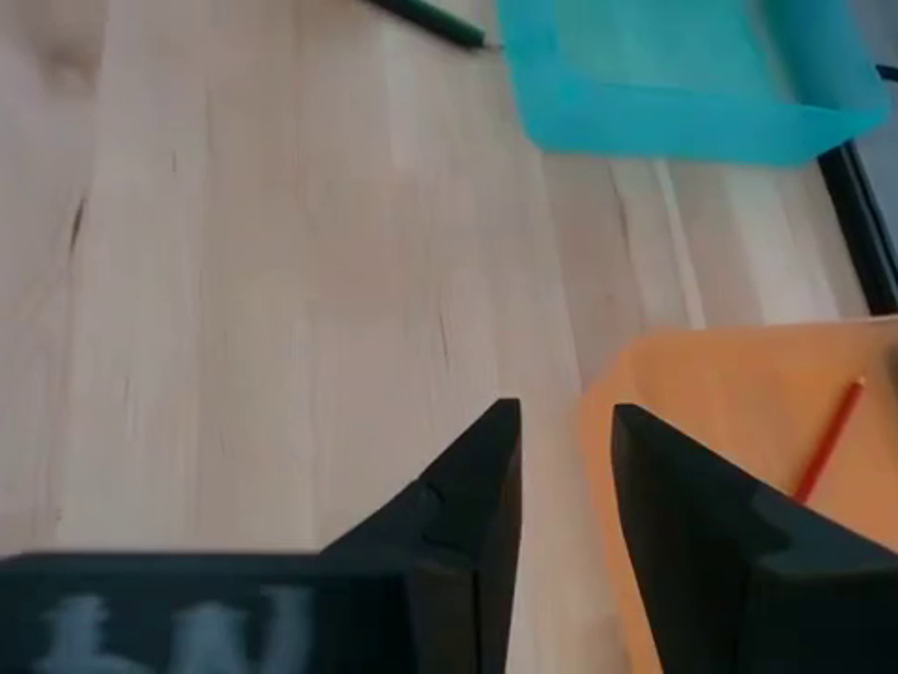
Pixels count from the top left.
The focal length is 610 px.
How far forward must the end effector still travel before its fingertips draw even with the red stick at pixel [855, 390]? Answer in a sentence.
To be level with the red stick at pixel [855, 390], the gripper must still advance 262 mm.
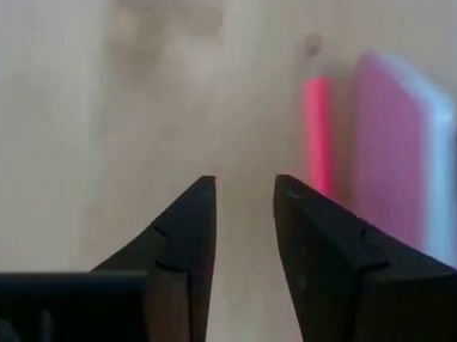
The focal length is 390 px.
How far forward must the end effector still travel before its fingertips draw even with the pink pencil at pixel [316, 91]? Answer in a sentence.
To be level with the pink pencil at pixel [316, 91], the gripper must still advance 37 mm.
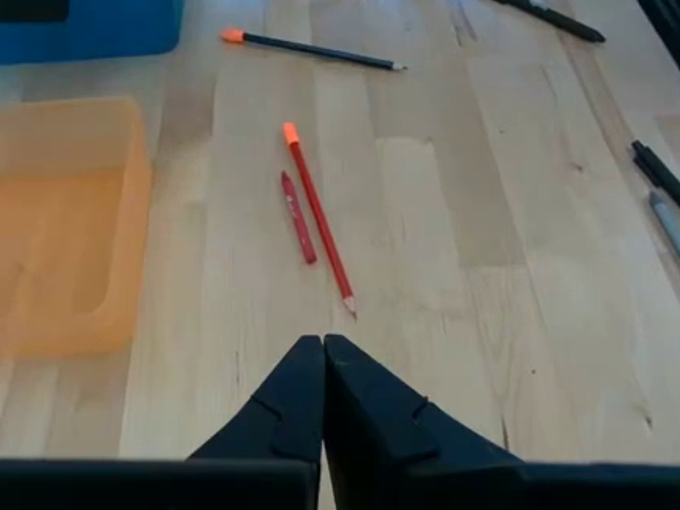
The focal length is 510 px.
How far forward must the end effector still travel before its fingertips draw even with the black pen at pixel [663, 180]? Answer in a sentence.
To be level with the black pen at pixel [663, 180], the gripper must still advance 298 mm.
